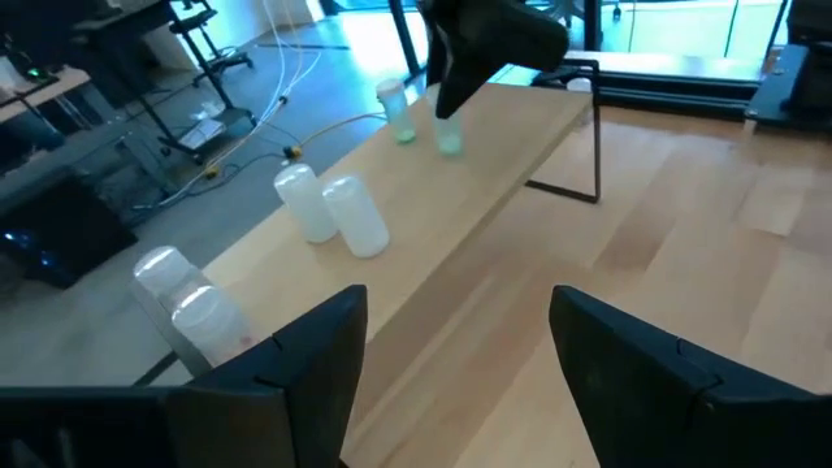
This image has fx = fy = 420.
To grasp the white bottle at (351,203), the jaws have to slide left.
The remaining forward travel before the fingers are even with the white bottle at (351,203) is 7.7 in.
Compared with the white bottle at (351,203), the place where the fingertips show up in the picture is lower.
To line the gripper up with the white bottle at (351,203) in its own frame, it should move 2.3 in left and 0.9 in down.
